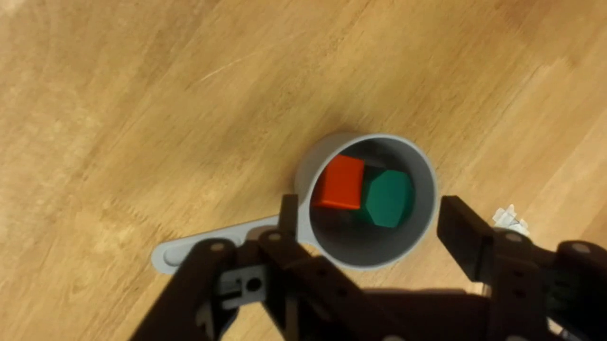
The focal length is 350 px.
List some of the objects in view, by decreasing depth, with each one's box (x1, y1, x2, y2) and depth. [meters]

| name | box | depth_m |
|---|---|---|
| crumpled white paper | [493, 204, 529, 236] | 0.314 |
| gray measuring cup | [151, 133, 438, 274] | 0.240 |
| green block | [356, 167, 414, 228] | 0.226 |
| red cube | [312, 155, 365, 210] | 0.217 |

